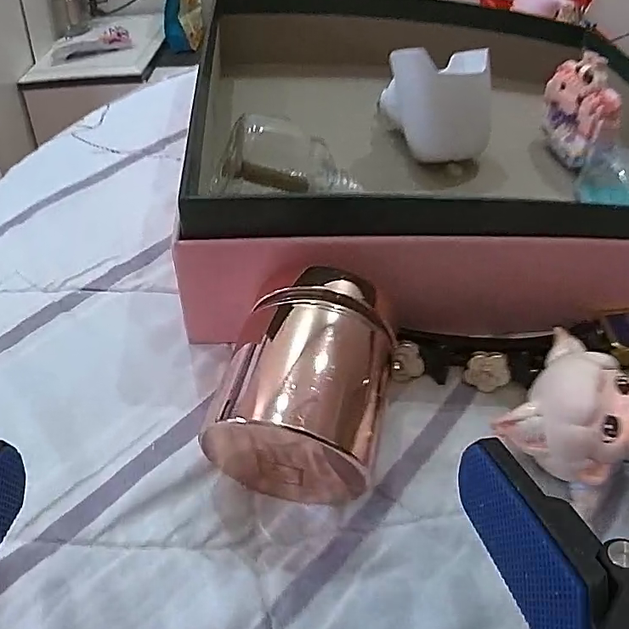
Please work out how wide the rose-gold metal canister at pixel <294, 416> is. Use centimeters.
Looks like 4 centimeters.
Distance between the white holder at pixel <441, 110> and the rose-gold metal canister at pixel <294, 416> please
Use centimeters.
Approximately 17 centimeters.
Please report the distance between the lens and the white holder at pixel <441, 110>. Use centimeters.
Maybe 22 centimeters.
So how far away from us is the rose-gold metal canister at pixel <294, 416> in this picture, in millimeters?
I'd say 116 millimeters.
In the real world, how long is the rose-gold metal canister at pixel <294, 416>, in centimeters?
Roughly 6 centimeters at its longest.
